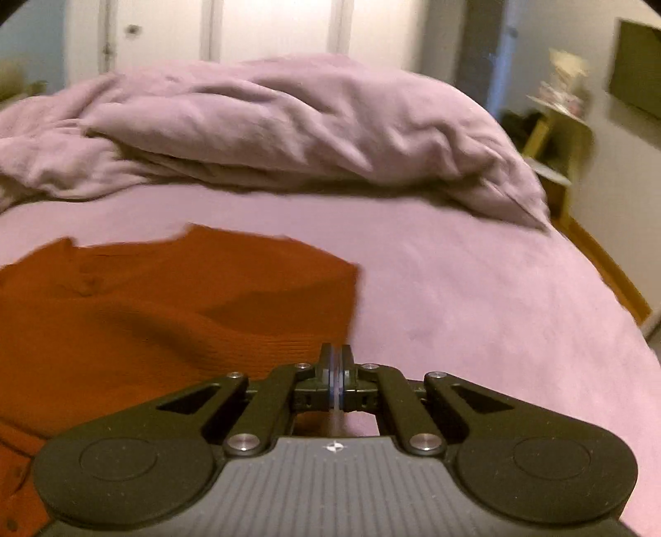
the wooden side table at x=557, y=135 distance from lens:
1.476 m
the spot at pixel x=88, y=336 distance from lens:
0.185 m
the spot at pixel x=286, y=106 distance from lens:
0.356 m
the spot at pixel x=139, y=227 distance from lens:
0.324 m
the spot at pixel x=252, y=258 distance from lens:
0.266 m
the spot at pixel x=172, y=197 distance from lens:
0.382 m
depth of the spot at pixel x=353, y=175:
0.392 m
